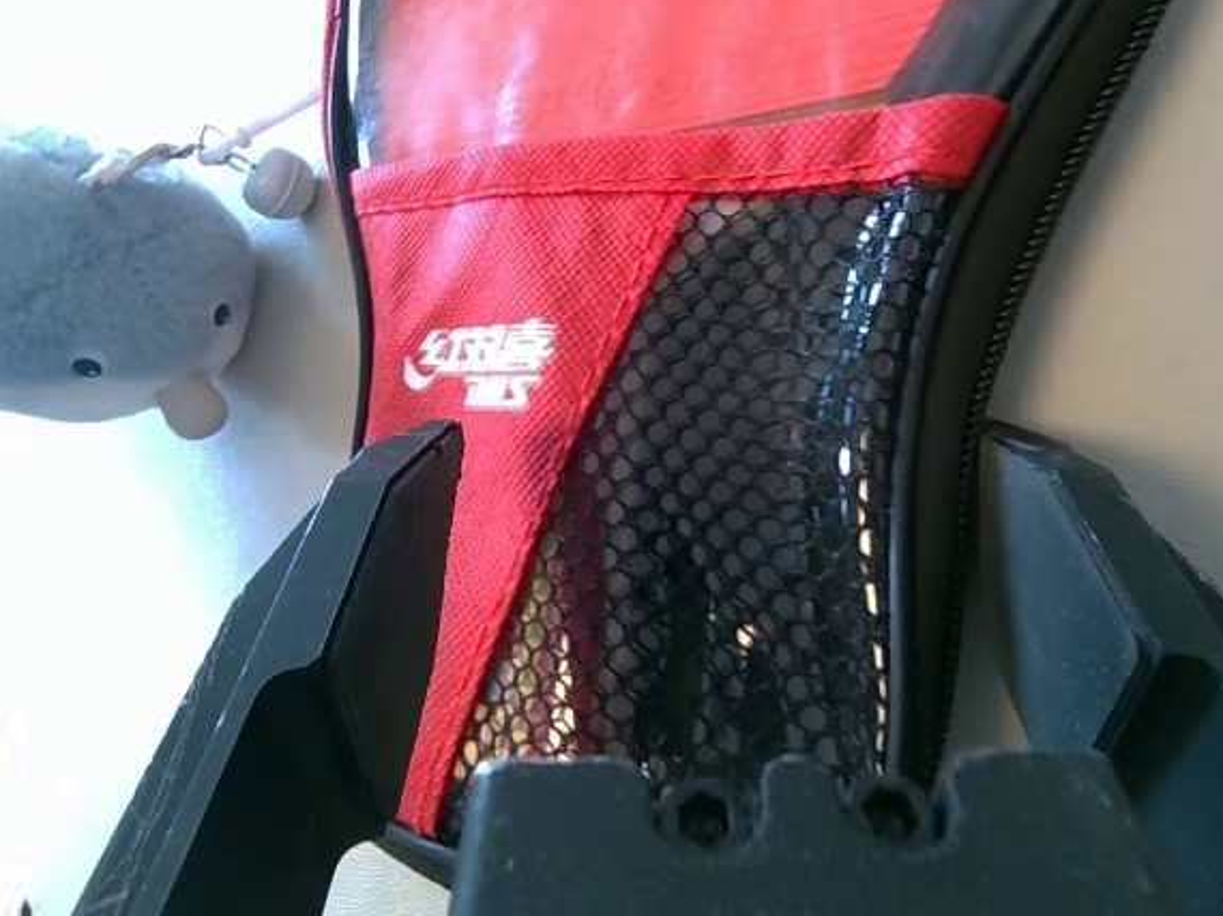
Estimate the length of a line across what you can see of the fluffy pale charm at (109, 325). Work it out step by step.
Physical size ~ 5.7 cm
Edge pixels: (109, 185), (109, 419)
Size in the image = 419 - 185 = 234 px
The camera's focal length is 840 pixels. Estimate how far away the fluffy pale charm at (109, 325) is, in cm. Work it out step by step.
Depth = focal length * physical size / size in the image = 840 * 5.7 / 234 = 20.5 cm
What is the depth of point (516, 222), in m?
0.151
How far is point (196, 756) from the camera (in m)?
0.067
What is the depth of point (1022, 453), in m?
0.101
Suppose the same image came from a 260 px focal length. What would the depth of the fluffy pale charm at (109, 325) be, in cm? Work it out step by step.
Depth = focal length * physical size / size in the image = 260 * 5.7 / 234 = 6.3 cm
